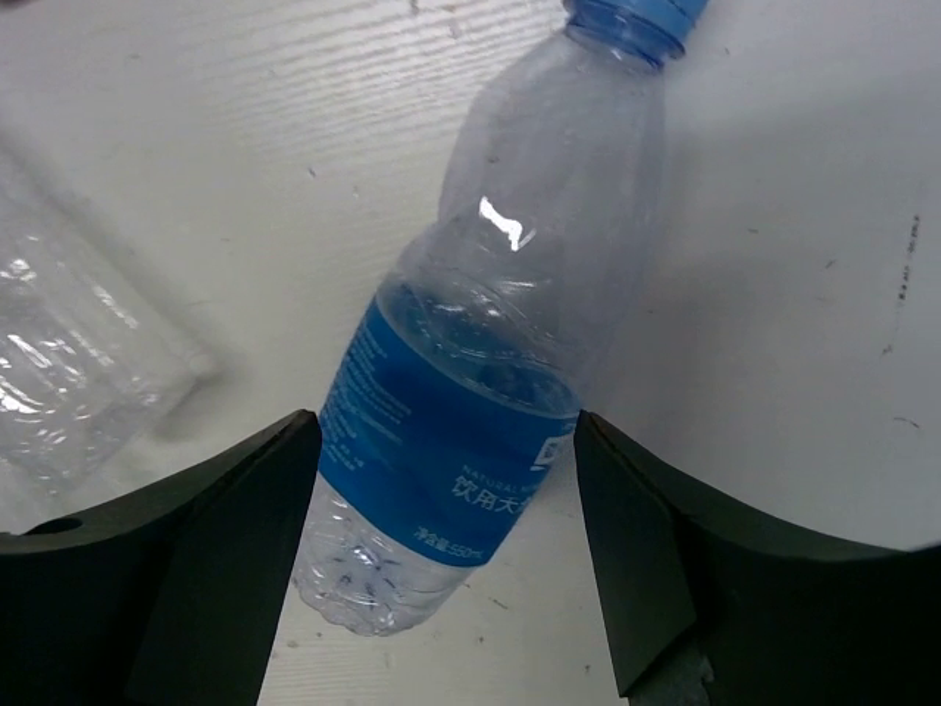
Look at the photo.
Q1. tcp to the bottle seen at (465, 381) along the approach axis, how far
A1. 0.7 inches forward.

